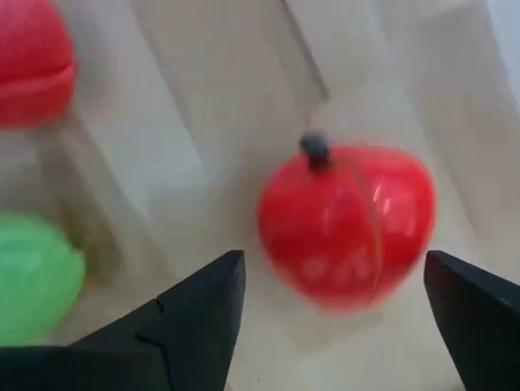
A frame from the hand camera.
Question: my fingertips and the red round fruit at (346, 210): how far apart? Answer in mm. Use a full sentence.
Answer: The Euclidean distance from the gripper fingertips to the red round fruit at (346, 210) is 17 millimeters.

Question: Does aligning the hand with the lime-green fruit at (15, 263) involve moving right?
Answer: no

